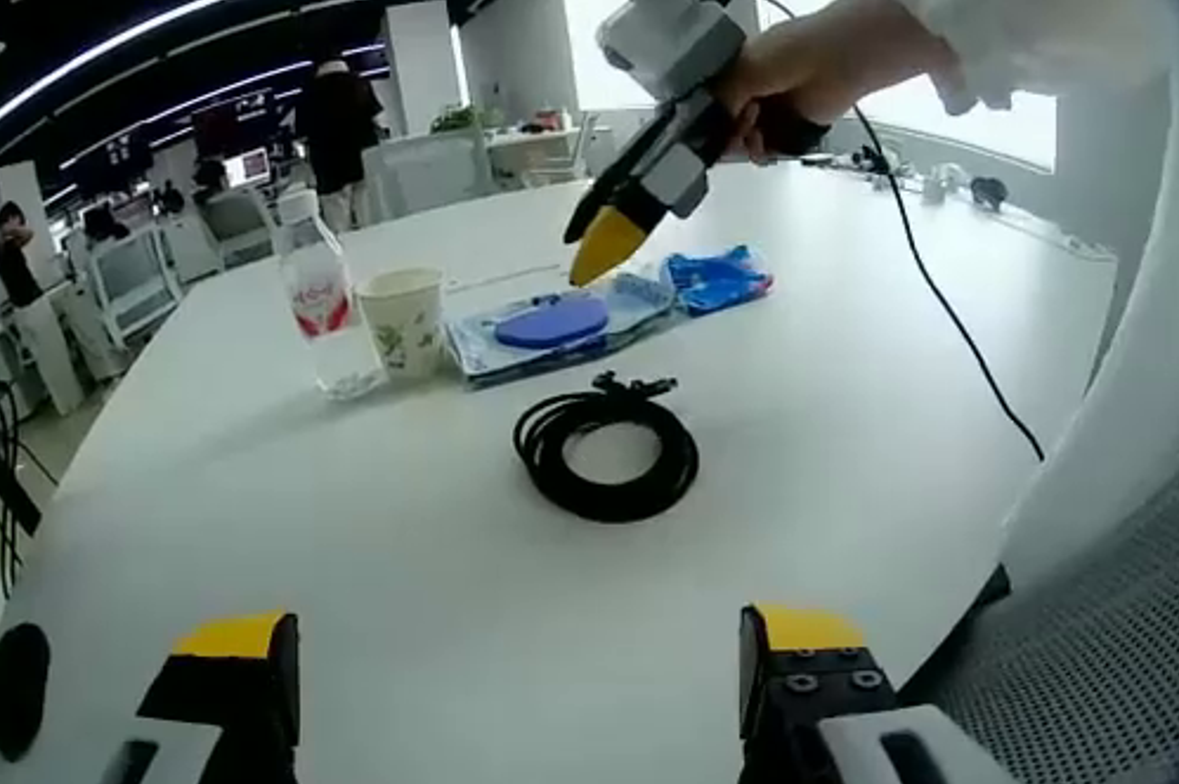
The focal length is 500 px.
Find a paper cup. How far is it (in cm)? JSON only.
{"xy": [400, 301], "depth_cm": 37.2}
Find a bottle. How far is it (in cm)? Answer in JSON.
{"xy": [317, 282], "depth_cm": 35.4}
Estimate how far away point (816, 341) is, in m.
0.39
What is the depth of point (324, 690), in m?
0.19
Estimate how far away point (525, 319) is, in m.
0.46
